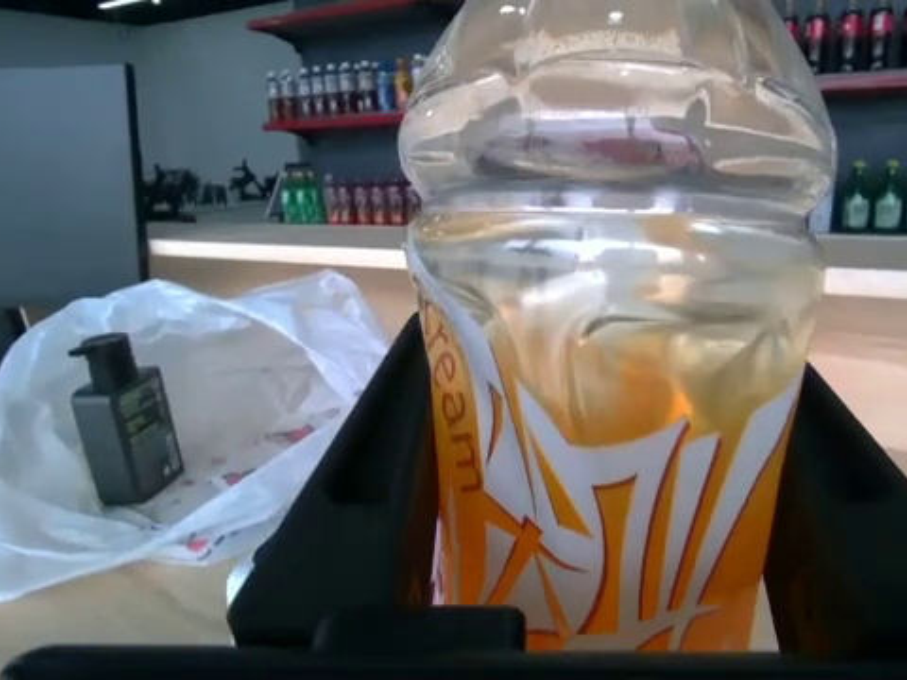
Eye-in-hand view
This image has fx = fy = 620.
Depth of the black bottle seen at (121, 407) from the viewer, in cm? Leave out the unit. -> 51.5
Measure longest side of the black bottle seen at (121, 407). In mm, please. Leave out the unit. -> 147
